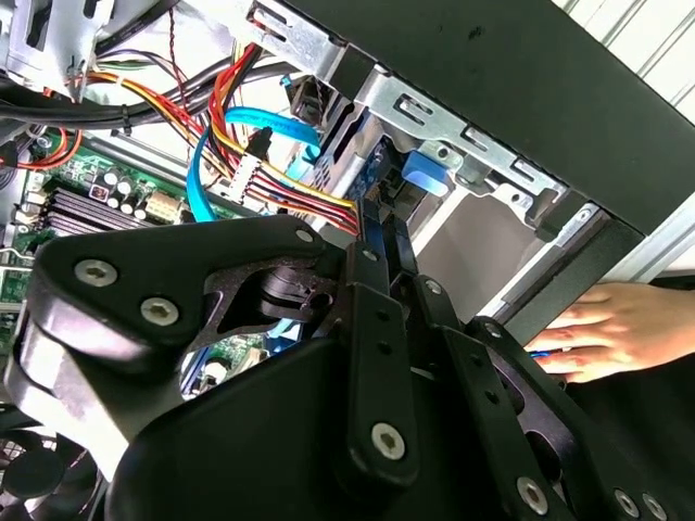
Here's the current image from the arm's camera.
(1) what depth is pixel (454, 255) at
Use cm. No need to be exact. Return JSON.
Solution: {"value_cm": 25}
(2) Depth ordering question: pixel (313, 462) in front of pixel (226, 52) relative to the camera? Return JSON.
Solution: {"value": true}
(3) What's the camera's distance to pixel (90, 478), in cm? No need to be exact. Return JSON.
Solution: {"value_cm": 34}
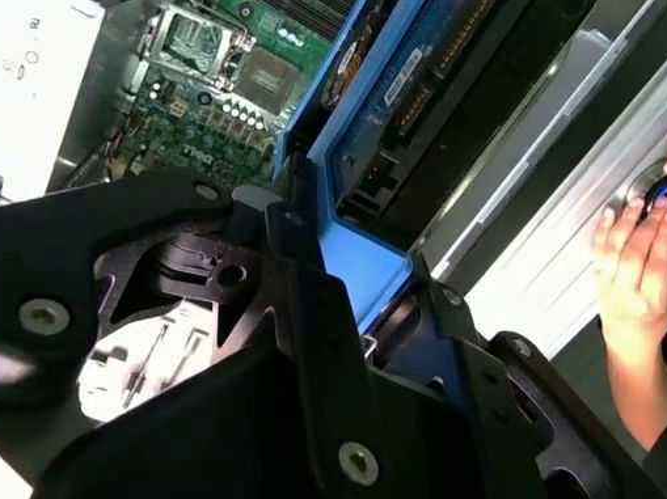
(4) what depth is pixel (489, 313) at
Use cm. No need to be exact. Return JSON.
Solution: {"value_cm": 57}
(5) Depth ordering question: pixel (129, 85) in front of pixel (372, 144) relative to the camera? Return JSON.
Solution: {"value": false}
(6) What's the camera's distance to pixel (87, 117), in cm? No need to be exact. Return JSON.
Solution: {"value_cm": 32}
